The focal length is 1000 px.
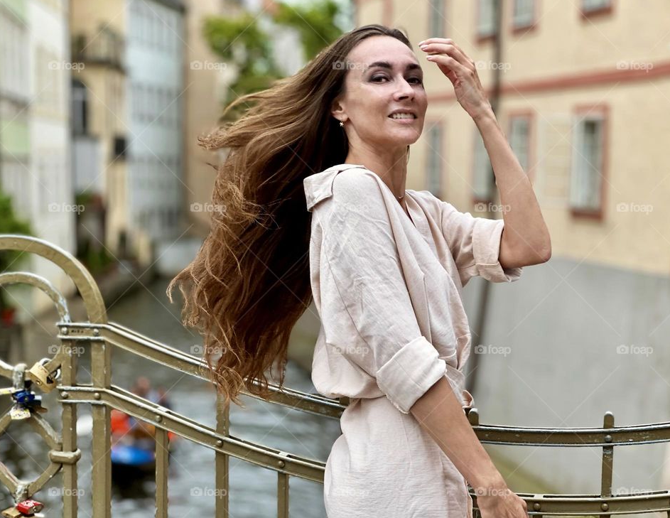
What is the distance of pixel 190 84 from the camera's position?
45.5m

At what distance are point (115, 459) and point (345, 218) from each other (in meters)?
13.7

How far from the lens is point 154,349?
1.89 meters

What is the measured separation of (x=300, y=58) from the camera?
3391 cm

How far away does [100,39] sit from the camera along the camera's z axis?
28936mm

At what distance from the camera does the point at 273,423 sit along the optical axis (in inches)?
815

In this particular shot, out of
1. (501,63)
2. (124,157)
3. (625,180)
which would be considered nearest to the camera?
(625,180)

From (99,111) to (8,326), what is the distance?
17028mm

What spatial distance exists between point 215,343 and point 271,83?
50cm

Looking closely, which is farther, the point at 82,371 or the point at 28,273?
the point at 82,371

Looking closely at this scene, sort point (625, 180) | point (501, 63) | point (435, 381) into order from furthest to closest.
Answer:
1. point (501, 63)
2. point (625, 180)
3. point (435, 381)

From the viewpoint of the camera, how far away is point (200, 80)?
46.0 m

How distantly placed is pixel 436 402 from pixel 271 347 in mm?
461

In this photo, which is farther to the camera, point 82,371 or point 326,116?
point 82,371

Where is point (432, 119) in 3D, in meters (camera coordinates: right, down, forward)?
(1.40, -2.00, 14.33)

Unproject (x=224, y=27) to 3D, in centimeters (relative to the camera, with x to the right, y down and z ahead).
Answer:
(-411, -859, 3704)

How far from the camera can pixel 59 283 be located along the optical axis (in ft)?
72.2

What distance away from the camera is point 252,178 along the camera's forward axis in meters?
1.72

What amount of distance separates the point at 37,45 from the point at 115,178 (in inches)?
527

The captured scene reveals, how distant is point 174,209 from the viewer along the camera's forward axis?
144 ft

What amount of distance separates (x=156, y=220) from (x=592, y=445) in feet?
130

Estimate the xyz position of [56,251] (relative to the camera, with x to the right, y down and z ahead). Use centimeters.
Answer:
(-52, -1, 187)

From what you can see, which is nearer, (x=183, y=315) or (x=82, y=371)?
(x=183, y=315)
